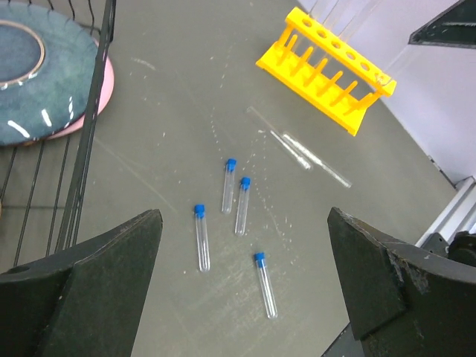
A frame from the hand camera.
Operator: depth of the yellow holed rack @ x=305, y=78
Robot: 562 mm
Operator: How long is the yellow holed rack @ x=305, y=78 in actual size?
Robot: 214 mm
